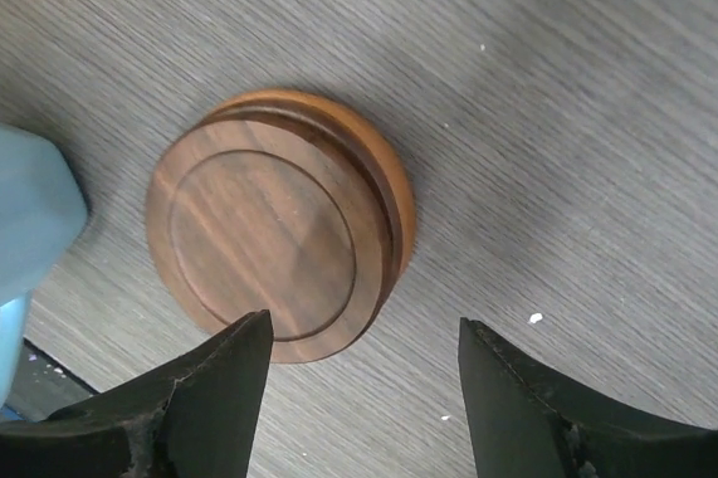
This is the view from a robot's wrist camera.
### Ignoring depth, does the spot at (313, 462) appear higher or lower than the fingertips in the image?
lower

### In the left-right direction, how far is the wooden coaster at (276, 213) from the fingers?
left: 2.8 cm

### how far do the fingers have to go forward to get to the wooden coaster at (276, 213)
3.3 cm

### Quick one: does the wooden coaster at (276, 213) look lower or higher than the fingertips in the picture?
higher

